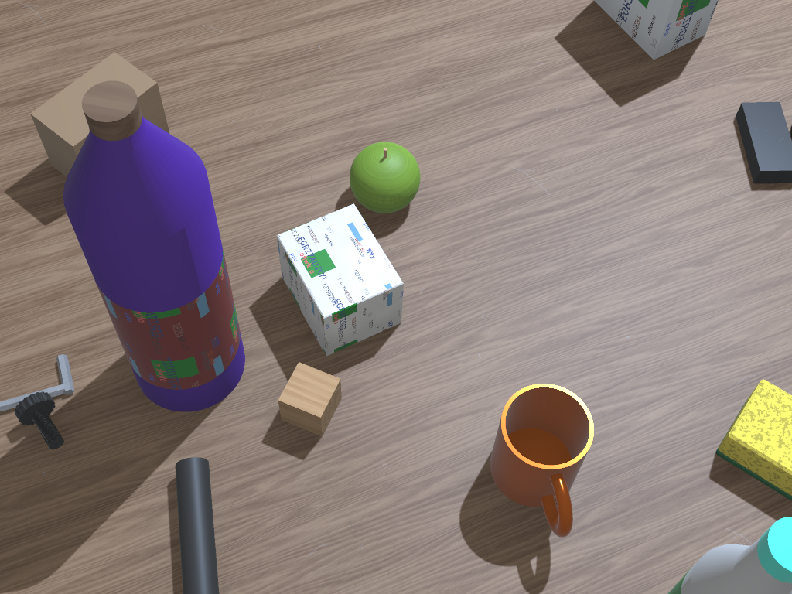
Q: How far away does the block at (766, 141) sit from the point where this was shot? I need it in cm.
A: 95.1 cm
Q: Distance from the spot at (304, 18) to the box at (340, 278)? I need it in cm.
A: 35.3 cm
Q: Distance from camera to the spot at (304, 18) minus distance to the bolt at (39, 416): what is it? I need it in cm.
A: 24.9 cm
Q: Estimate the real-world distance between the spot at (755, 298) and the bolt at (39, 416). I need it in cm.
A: 58.9 cm
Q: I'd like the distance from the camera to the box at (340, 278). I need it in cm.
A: 81.2 cm
